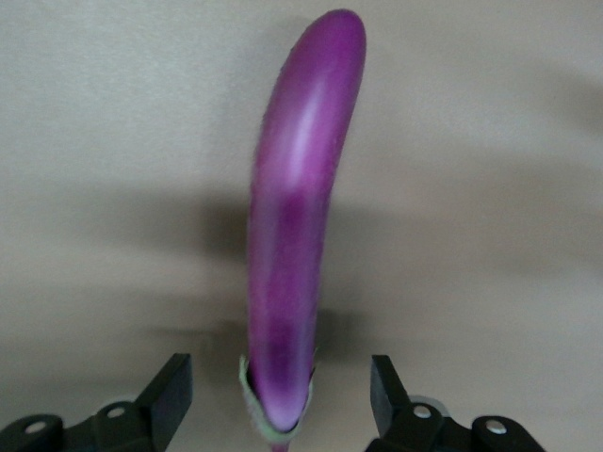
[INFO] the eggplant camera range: 6.1 in
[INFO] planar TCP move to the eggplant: right: 0.4 in, then up: 2.9 in
